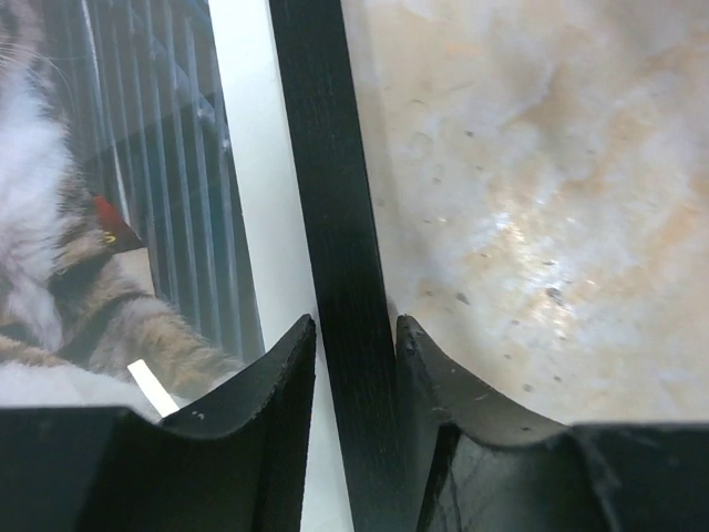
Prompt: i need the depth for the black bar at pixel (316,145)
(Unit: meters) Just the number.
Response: 0.150

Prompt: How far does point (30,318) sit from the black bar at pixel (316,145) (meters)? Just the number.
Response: 0.117

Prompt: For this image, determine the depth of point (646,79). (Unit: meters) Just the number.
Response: 0.147

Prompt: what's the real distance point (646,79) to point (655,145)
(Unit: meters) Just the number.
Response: 0.021

